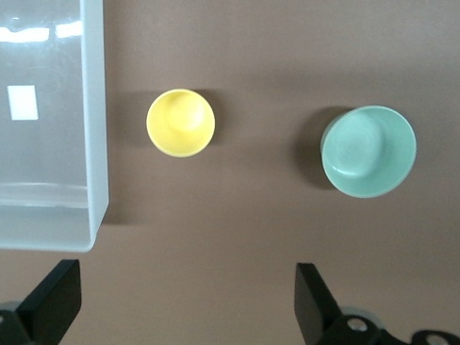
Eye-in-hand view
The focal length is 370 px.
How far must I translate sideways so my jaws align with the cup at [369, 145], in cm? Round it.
right by 23

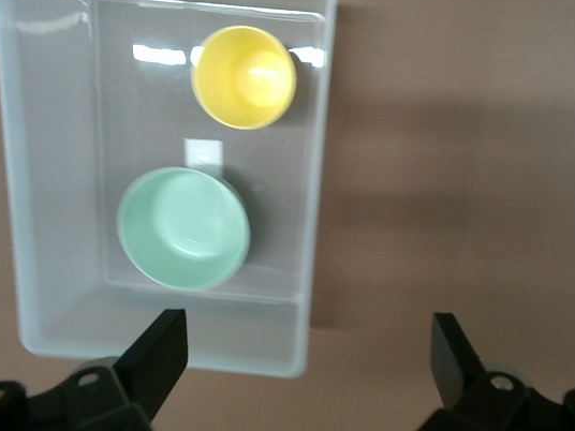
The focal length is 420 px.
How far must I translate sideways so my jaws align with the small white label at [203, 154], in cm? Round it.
left by 12

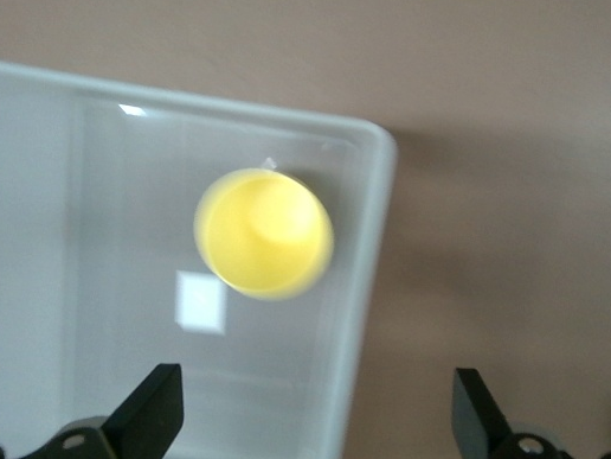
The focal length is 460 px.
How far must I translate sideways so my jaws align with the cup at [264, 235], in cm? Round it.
left by 6

